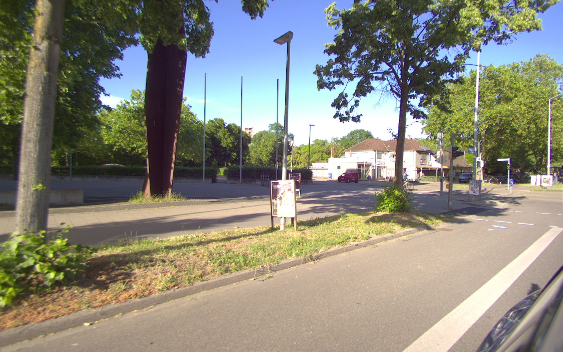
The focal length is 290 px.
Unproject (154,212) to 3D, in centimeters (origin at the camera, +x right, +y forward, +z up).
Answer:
(-383, 907, -119)

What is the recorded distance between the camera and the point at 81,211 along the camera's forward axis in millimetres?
8613

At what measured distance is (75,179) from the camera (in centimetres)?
2636

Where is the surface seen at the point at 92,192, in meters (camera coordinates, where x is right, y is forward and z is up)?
(-9.56, 15.05, -1.00)

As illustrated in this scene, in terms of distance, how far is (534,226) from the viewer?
8777 millimetres

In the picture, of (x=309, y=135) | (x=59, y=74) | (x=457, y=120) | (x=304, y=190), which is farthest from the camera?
(x=457, y=120)

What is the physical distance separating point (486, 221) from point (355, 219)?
16.7 ft

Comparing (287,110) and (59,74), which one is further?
(287,110)

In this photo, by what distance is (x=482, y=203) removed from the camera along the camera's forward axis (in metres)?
15.5

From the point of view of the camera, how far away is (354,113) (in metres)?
10.9

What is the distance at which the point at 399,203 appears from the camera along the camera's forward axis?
943 cm

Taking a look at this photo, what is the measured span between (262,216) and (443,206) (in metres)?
9.20

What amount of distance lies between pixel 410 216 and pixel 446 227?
990mm

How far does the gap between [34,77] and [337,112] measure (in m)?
8.92

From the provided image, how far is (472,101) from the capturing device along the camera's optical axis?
34694 mm

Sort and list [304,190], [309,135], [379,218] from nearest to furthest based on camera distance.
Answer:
1. [379,218]
2. [304,190]
3. [309,135]

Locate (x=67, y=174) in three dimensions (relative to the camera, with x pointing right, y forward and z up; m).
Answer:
(-18.94, 26.26, -0.18)

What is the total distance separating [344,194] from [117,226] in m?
13.6

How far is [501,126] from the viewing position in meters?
40.7

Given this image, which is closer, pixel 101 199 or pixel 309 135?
pixel 101 199

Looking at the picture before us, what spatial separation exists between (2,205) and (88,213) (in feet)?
11.9

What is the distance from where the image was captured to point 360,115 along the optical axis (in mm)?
11226

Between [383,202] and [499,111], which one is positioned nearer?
[383,202]
